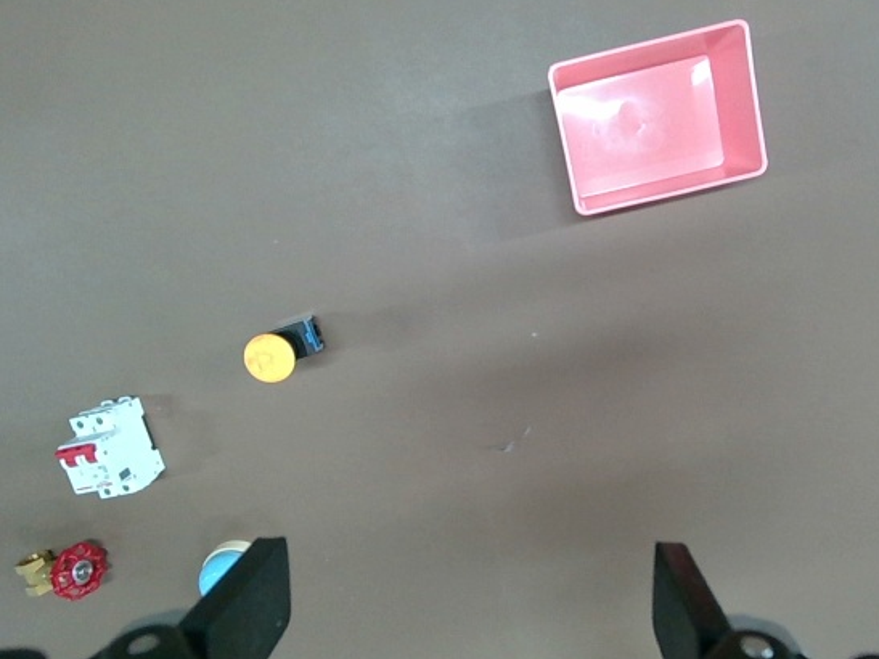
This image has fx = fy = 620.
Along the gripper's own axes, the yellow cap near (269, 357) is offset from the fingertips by 6.9 inches to the left, 0.2 inches up and 12.2 inches forward.
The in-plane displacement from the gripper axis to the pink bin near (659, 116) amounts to 5.1 inches to the right and 7.7 inches up.
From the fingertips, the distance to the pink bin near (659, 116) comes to 17.3 inches.
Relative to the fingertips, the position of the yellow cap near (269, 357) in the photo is higher.
